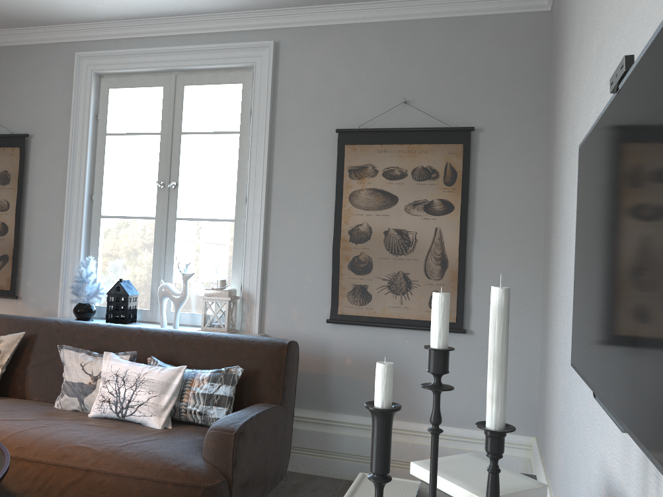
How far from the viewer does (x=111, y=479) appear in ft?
7.44

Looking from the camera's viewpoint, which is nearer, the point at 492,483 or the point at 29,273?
the point at 492,483

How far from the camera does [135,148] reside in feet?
12.8

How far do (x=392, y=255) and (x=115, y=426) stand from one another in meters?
1.66

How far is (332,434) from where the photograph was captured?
336 cm

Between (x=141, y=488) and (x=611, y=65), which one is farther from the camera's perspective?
(x=141, y=488)

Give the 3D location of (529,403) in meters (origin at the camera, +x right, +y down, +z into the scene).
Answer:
(1.05, 0.82, 3.13)

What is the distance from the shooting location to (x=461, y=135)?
10.6 feet

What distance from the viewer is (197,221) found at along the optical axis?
147 inches

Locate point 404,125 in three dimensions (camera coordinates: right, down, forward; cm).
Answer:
(42, -71, 337)

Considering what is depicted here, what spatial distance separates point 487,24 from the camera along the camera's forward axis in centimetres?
326

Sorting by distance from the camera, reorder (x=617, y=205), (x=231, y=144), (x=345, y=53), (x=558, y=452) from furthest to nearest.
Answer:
1. (x=231, y=144)
2. (x=345, y=53)
3. (x=558, y=452)
4. (x=617, y=205)

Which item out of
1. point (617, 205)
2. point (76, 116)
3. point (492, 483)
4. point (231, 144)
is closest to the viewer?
point (492, 483)

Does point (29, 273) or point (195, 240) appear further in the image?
point (29, 273)

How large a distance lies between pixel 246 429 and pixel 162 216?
6.03ft

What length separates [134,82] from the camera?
154 inches

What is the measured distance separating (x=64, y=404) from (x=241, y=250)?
1.31 metres

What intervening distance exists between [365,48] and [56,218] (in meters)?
2.35

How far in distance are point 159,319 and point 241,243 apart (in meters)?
0.74

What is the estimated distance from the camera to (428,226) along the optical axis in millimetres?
3268

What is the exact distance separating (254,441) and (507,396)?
4.71ft

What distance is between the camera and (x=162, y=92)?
3.85 m

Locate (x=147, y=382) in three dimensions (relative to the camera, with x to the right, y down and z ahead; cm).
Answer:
(-85, 62, 271)
